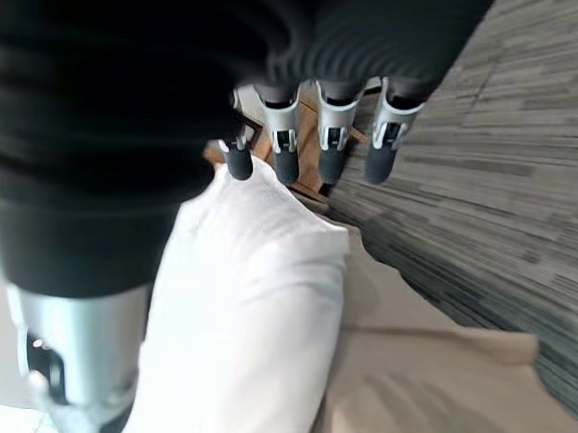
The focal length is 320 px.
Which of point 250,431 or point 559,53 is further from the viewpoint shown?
point 559,53

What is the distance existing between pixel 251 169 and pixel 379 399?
0.17 meters

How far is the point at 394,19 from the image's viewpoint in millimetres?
70

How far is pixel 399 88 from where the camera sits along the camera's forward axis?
0.11m

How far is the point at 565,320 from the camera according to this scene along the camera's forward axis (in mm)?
570

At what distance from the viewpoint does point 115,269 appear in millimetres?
68

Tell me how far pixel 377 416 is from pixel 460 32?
0.678 feet

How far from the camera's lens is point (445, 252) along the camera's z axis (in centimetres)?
83.5

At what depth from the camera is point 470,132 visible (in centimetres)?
93.3

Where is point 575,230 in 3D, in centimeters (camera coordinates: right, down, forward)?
(54.5, 2.7, 62.0)

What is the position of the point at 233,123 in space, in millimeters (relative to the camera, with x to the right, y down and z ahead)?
(-13, -21, 73)

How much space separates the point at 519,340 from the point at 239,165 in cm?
39.8

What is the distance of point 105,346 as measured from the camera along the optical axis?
0.07 meters

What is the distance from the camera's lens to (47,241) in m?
0.06

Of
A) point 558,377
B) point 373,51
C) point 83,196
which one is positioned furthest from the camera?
point 558,377

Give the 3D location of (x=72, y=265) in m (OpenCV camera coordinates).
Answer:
(-0.044, 0.010, 0.064)

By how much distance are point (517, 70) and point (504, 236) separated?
1.570 feet

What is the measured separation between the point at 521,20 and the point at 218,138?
122.7 cm

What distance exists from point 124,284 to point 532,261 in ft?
2.61

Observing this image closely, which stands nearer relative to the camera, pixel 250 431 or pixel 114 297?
pixel 114 297

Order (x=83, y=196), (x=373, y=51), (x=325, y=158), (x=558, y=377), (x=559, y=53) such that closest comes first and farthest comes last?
(x=83, y=196)
(x=373, y=51)
(x=325, y=158)
(x=558, y=377)
(x=559, y=53)

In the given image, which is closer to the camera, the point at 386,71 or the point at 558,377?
the point at 386,71

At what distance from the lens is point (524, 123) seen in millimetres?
804
